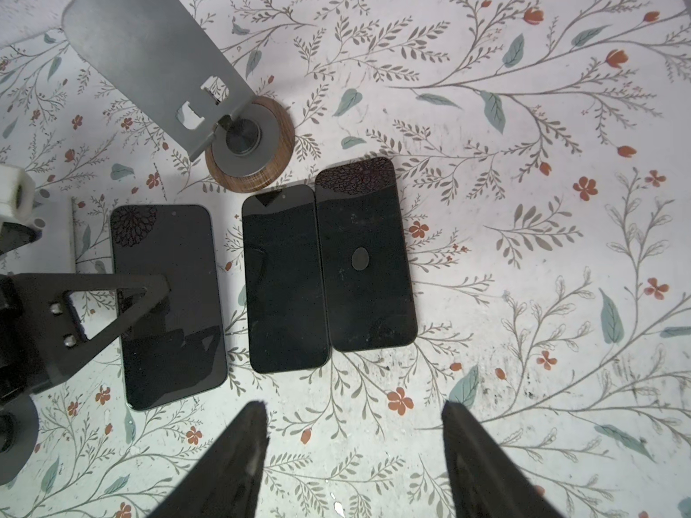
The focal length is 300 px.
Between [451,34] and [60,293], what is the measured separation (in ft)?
1.17

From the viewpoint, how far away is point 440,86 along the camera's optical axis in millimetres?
257

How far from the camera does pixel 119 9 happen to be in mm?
182

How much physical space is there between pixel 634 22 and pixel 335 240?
0.961 feet

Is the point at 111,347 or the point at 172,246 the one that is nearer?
the point at 172,246

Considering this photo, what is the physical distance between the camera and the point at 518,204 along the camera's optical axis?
228 mm

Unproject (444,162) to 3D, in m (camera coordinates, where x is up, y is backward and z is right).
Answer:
(0.077, -0.246, 0.085)

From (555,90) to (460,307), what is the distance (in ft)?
0.61

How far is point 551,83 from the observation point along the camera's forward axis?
0.769ft

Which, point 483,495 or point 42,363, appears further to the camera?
point 42,363

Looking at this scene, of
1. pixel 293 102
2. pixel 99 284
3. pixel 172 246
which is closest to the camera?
pixel 99 284

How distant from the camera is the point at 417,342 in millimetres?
231

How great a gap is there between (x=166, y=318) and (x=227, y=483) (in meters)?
0.21

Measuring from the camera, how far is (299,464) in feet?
0.79

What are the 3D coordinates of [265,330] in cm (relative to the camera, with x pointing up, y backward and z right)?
(-5.6, -25.4, -6.7)

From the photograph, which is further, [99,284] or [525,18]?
[525,18]

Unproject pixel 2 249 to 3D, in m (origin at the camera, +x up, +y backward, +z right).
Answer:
(0.009, -0.297, -0.329)

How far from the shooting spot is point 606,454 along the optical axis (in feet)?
0.64

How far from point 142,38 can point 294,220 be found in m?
0.15

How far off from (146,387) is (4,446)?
0.695ft

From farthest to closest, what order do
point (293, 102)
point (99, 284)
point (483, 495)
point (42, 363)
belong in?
point (293, 102), point (99, 284), point (42, 363), point (483, 495)

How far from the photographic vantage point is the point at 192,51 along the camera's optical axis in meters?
0.20

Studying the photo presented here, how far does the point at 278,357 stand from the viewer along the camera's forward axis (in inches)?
9.78
